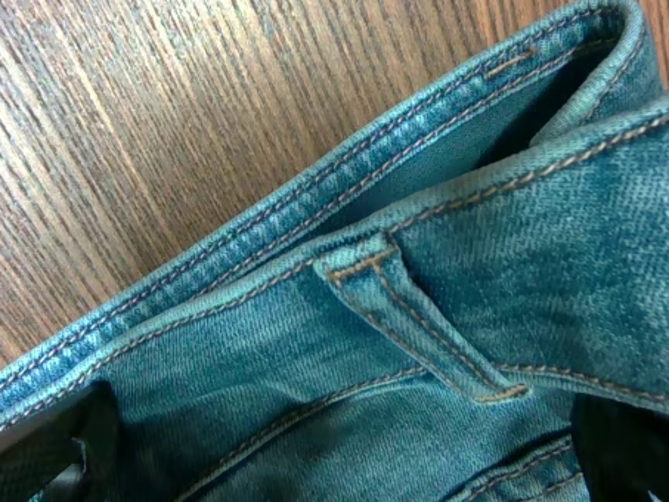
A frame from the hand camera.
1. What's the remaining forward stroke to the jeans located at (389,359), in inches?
0.4 in
